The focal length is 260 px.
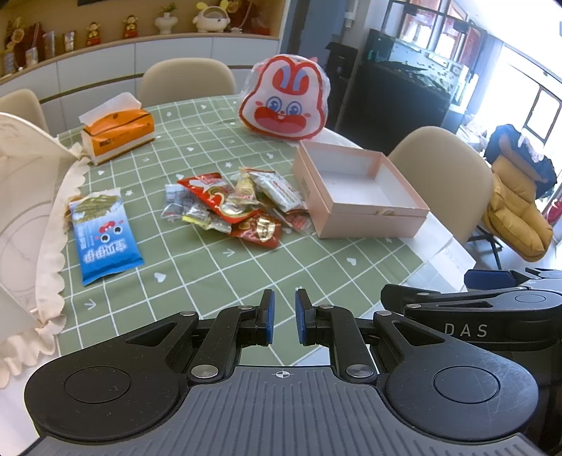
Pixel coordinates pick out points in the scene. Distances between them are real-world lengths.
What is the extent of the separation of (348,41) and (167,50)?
1.822m

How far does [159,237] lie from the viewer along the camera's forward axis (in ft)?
1.137

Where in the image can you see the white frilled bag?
[32,196]

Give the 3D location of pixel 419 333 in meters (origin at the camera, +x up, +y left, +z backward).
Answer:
(-0.035, -0.048, -0.078)

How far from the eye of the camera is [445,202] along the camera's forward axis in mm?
743

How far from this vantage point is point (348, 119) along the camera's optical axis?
2.455 m

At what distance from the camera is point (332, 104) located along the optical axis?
2.366 m

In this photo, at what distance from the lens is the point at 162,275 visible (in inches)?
12.08

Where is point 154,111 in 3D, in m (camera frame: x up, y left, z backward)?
(0.318, 0.336, -0.584)

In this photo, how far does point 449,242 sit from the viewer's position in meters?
0.468

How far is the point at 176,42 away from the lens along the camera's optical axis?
1.015m

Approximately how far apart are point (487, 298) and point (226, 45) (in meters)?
1.569

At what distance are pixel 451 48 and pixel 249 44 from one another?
3.356m

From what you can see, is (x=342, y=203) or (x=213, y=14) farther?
(x=213, y=14)

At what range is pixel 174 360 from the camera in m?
0.067

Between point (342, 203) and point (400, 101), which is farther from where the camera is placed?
point (400, 101)

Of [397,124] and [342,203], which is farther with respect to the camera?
[397,124]

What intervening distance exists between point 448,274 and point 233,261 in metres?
0.375
